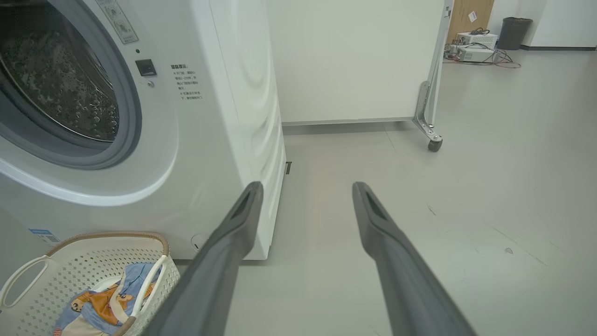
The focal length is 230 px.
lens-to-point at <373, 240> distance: 9.2 cm.
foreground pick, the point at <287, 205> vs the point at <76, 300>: The point at <76, 300>.
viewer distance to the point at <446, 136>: 97.3 cm.
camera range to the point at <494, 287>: 46.3 cm.
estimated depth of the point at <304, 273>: 53.4 cm.
